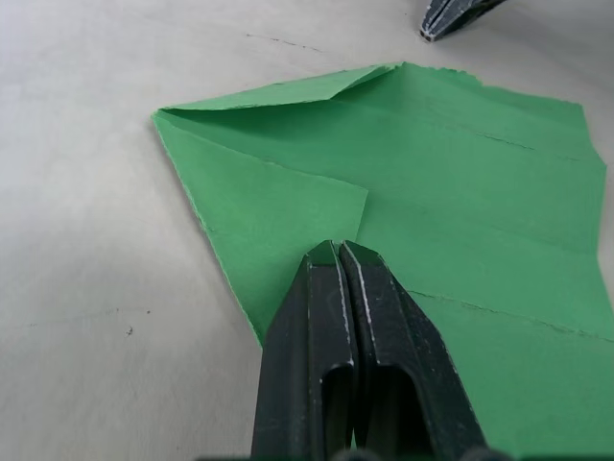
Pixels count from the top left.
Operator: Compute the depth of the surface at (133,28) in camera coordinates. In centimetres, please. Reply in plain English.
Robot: The surface at (133,28) is at a depth of 14.1 centimetres.
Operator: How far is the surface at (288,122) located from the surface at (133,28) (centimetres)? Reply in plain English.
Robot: Straight-line distance, the surface at (288,122) to the surface at (133,28): 7.6 centimetres.
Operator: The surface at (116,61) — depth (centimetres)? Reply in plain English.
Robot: The depth of the surface at (116,61) is 13.1 centimetres.
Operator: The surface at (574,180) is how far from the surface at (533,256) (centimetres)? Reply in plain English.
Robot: Going straight from the surface at (533,256) to the surface at (574,180) covers 4.2 centimetres.
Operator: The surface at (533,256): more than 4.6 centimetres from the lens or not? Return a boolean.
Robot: true
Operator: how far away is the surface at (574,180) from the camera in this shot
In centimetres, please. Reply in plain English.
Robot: The z-distance from the camera to the surface at (574,180) is 13.3 centimetres.
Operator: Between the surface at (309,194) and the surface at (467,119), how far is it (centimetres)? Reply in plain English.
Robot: The segment joining the surface at (467,119) and the surface at (309,194) has a length of 7.4 centimetres.
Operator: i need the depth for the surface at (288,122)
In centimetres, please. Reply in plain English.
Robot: Along the camera's viewing axis, the surface at (288,122) is 12.0 centimetres out.
